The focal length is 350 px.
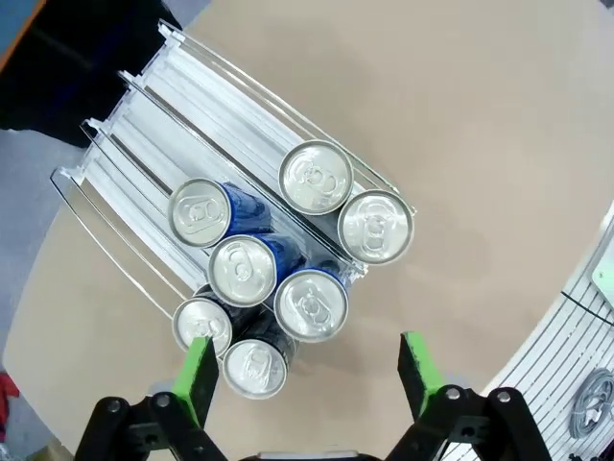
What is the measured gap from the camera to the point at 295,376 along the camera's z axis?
383 millimetres

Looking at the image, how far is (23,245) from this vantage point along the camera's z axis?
1.256 m

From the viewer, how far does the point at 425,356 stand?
12.0 centimetres

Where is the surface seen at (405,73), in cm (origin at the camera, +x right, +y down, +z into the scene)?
(11.1, -18.4, 36.0)

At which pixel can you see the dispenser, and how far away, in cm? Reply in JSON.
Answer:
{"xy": [192, 111], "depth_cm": 38.2}

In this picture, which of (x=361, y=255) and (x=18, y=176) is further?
(x=18, y=176)

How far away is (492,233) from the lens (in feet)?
1.171

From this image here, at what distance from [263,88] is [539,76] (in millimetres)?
353

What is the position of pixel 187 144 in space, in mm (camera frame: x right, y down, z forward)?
(-144, -104, 383)

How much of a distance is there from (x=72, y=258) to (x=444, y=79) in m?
0.543

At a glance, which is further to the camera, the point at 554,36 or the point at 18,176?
the point at 18,176

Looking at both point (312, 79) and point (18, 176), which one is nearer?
point (312, 79)

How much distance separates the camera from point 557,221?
0.347 meters

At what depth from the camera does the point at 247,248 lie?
9.45 inches

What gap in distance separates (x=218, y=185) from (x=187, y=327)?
11.8 centimetres

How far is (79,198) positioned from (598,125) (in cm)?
72.6

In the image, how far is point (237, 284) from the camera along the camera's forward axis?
0.241m

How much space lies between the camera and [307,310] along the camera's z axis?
9.28 inches
